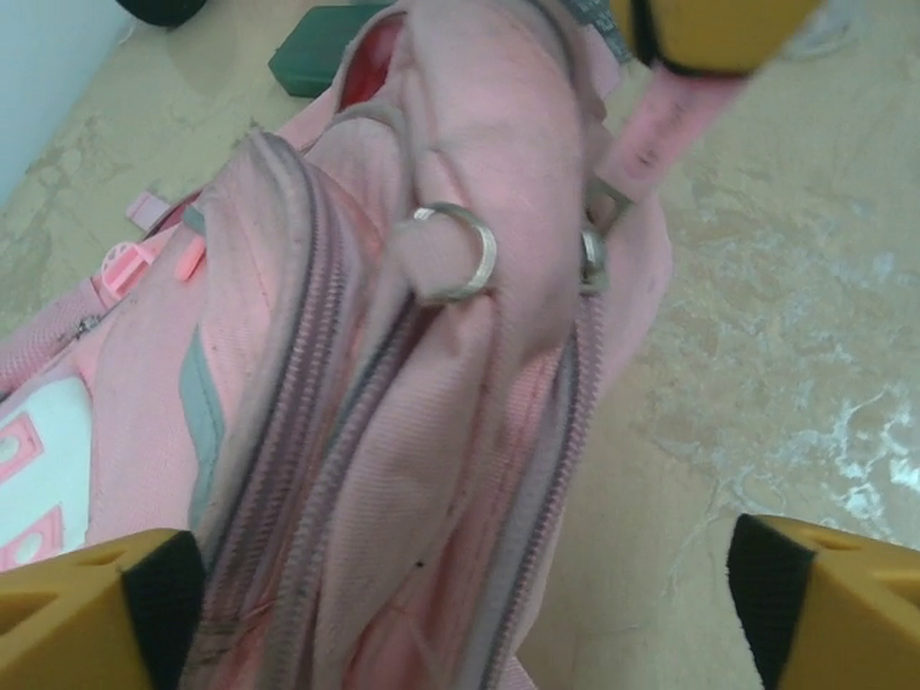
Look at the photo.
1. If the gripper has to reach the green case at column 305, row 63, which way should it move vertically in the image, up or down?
up
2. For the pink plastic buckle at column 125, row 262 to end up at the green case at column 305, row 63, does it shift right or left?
right
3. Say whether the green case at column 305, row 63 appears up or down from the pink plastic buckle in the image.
up
